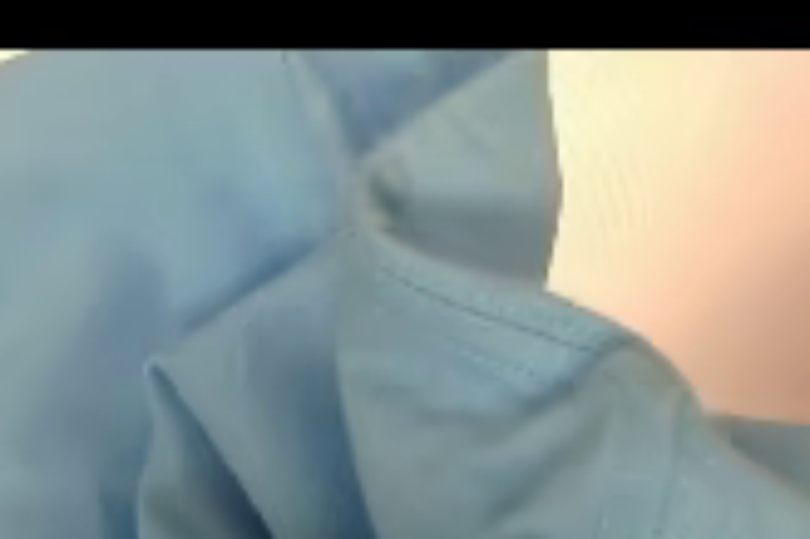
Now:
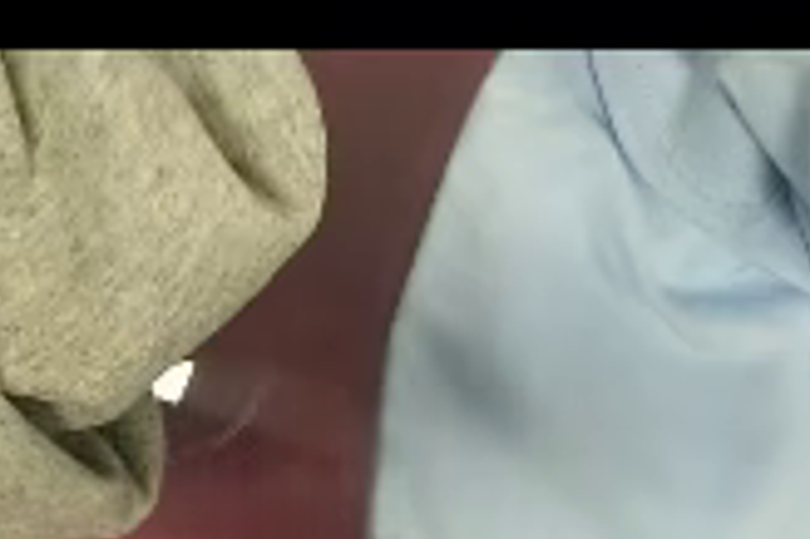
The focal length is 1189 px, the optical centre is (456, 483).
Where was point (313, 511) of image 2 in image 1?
out of view
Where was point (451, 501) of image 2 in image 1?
out of view
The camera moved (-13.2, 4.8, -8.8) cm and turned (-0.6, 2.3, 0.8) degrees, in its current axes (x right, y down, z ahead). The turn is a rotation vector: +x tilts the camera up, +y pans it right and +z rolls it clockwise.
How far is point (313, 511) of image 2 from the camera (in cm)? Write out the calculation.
Same point in image 1: out of view, so can't triangulate
Estimated depth ≈ 28.1 cm
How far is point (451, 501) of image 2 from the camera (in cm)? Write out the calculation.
Same point in image 1: out of view, so can't triangulate
Estimated depth ≈ 29.0 cm
